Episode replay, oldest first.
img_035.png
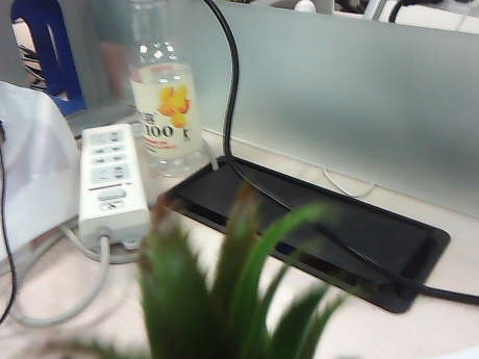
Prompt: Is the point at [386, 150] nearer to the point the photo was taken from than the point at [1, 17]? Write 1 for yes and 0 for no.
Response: 1

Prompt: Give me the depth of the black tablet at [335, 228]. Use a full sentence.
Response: Looking through the camera, the black tablet at [335, 228] is about 428 millimeters away.

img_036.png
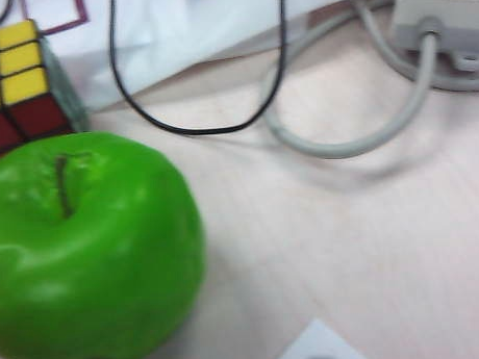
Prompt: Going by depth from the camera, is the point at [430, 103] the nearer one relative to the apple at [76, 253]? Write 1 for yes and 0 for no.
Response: 0

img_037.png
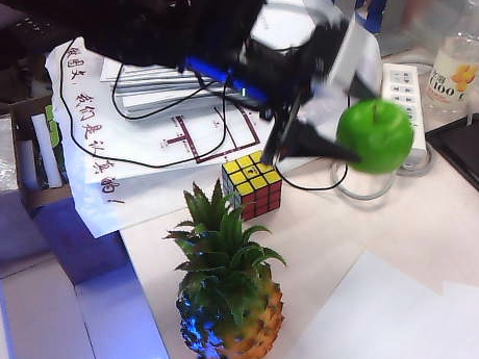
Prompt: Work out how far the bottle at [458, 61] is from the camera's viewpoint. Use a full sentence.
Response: The estimated depth of the bottle at [458, 61] from the camera is 645 millimeters.

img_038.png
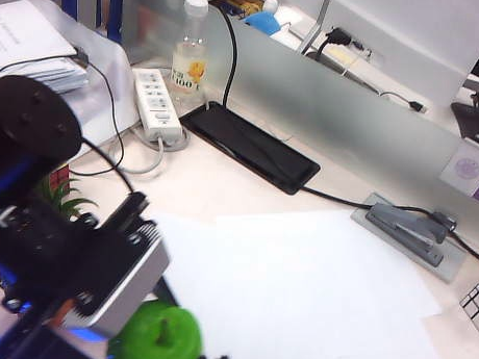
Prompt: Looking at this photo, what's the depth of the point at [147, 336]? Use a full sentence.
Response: The point at [147, 336] lies at roughly 376 millimeters from the camera.

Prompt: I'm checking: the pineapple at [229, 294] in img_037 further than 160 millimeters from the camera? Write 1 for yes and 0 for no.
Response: 1

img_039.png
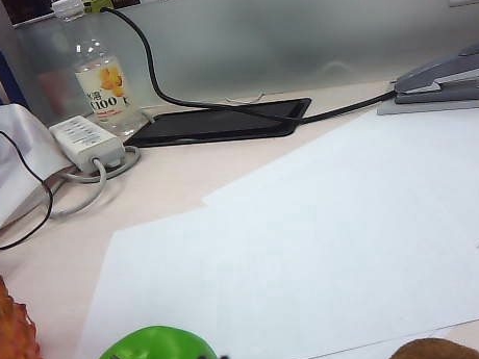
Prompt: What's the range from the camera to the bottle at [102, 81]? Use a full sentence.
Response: The z-distance from the camera to the bottle at [102, 81] is 692 millimeters.

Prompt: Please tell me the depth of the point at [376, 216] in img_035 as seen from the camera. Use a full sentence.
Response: Looking through the camera, the point at [376, 216] in img_035 is about 440 millimeters away.

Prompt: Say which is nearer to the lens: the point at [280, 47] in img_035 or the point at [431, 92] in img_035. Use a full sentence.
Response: Measured from the camera, the closer of the point at [280, 47] in img_035 and the point at [431, 92] in img_035 is the point at [431, 92] in img_035.

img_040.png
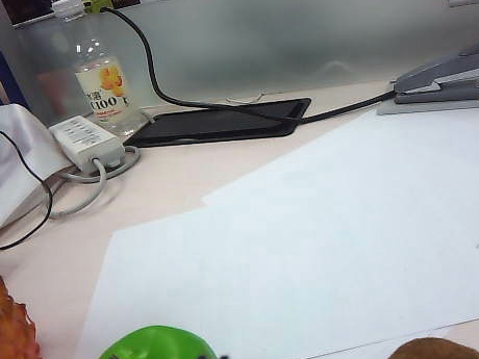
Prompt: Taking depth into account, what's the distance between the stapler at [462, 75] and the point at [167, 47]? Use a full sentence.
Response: The distance separating the stapler at [462, 75] and the point at [167, 47] is roughly 438 millimeters.

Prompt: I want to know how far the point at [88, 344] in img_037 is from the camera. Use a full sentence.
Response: The z-distance from the camera to the point at [88, 344] in img_037 is 1267 millimeters.

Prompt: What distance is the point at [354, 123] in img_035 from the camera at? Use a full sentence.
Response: Judging by eye, the point at [354, 123] in img_035 is 481 millimeters from the camera.

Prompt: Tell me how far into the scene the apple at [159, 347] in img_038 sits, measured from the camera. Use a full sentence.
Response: Seen from the camera, the apple at [159, 347] in img_038 lies at a depth of 376 millimeters.

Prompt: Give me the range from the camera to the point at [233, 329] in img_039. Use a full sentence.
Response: The depth at the point at [233, 329] in img_039 is 329 millimeters.

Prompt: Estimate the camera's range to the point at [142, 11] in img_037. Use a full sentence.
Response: The range from the camera to the point at [142, 11] in img_037 is 406 millimeters.

